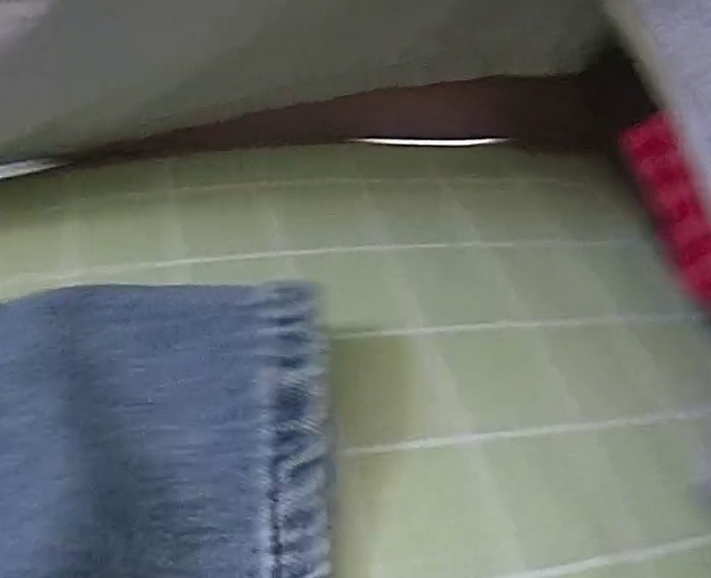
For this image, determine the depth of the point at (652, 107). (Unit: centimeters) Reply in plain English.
The estimated depth of the point at (652, 107) from the camera is 33.2 centimeters.

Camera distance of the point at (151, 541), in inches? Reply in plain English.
The point at (151, 541) lies at roughly 5.8 inches from the camera.

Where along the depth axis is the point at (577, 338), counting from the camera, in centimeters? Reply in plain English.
The distance between the lens and the point at (577, 338) is 25.8 centimeters.

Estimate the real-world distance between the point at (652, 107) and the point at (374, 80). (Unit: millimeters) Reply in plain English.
The segment joining the point at (652, 107) and the point at (374, 80) has a length of 133 millimeters.

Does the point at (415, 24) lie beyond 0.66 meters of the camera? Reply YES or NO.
NO

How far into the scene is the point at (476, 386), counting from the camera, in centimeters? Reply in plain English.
From the viewpoint of this photo, the point at (476, 386) is 23.3 centimeters away.

